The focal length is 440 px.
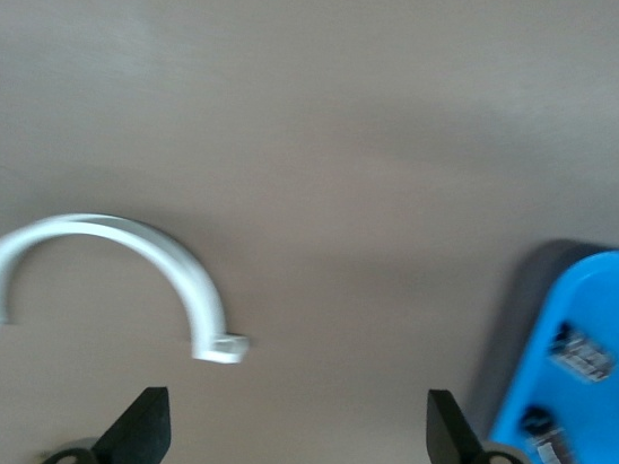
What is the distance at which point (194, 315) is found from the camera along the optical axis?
29.7cm

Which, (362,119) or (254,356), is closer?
(362,119)

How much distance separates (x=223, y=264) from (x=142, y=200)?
0.068m

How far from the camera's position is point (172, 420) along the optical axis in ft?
1.134

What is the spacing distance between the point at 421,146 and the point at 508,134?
0.058 meters

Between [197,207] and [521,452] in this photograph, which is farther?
[521,452]

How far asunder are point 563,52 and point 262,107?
0.191 metres

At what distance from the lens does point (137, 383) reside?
335 millimetres

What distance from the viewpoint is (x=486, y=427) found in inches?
14.00

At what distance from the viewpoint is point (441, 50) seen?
269mm

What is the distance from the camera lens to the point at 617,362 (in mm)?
338

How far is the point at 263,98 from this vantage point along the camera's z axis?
275mm

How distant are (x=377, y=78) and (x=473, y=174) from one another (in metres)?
0.090

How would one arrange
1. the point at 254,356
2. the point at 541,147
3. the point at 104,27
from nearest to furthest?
the point at 104,27 → the point at 541,147 → the point at 254,356

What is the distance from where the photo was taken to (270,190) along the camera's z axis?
0.292m

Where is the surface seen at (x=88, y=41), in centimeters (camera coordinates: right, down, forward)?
(-13.0, -11.2, 26.4)

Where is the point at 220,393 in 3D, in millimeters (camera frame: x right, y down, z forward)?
(-69, 126, 339)
